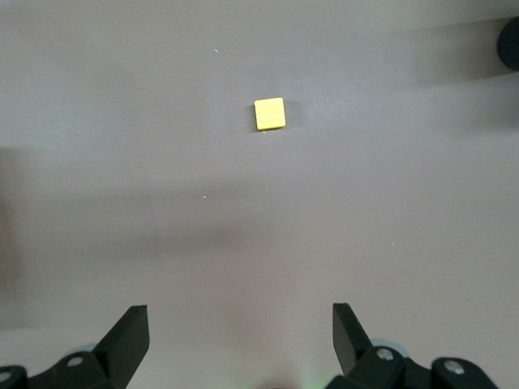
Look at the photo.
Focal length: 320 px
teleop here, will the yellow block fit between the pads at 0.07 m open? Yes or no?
yes
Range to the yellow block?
0.549 m
